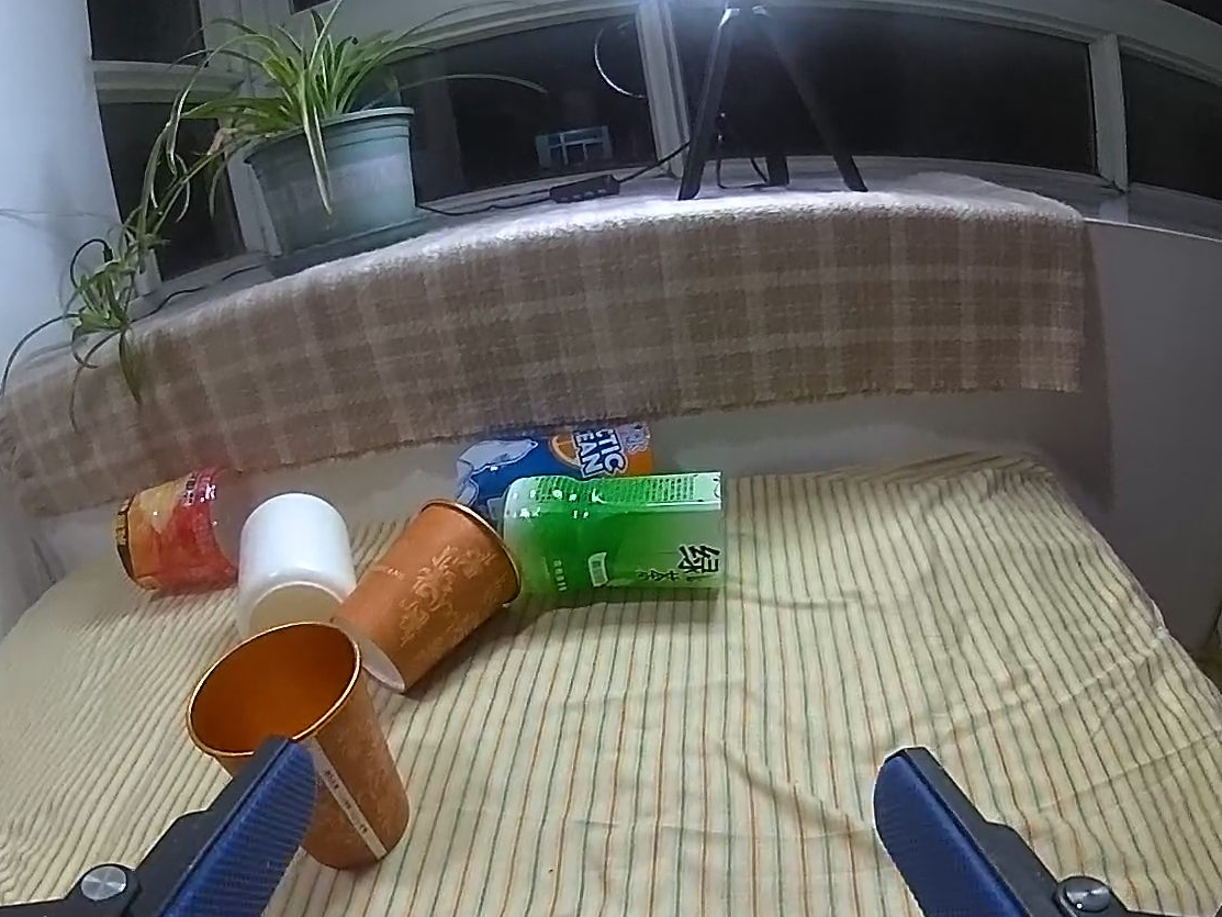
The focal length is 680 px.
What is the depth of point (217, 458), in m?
0.471
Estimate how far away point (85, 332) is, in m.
0.379
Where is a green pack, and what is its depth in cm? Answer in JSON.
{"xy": [629, 533], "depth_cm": 34.7}
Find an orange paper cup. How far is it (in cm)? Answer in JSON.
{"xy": [288, 682], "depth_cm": 25.6}
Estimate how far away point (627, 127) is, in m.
1.026
